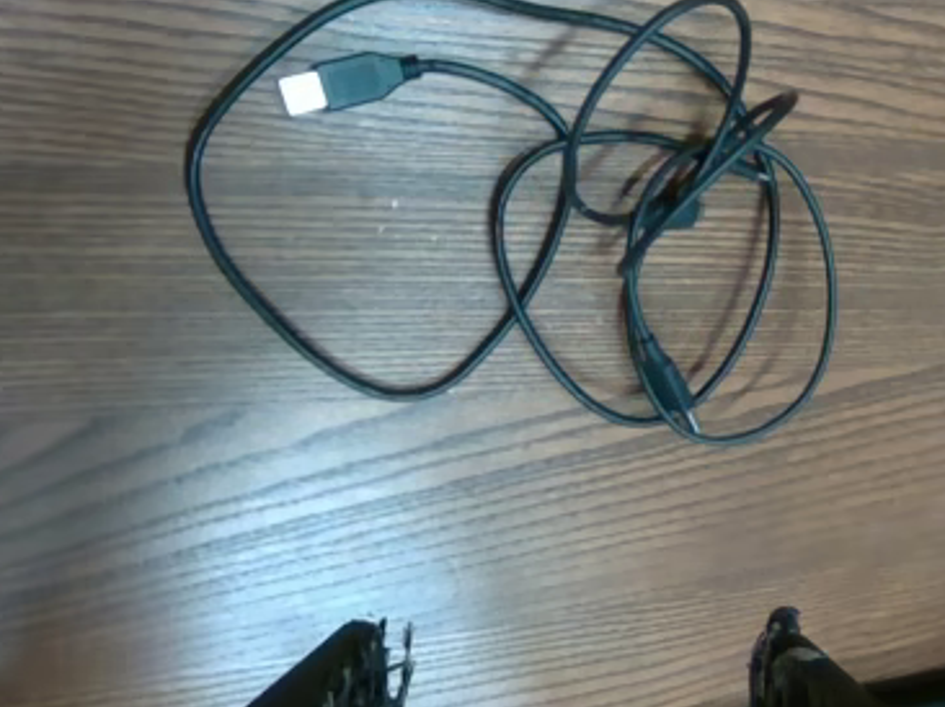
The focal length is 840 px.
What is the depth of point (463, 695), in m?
0.41
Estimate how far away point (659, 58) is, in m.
0.33
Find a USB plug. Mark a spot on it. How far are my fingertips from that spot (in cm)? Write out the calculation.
Where the fingertips would meet: at (575, 669), depth ≈ 9.5 cm
USB plug: at (355, 78), depth ≈ 28.4 cm
Ahead = object depth − fingertip depth = 28.4 − 9.5 = 18.9 cm
Right of the fingertips ≈ -7.7 cm
Down from the fingertips ≈ -13.4 cm
Total distance = √(ahead² + right² + down²) = √(18.9² + (-7.7)² + (-13.4)²) = 24.4 cm
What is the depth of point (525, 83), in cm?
31.3
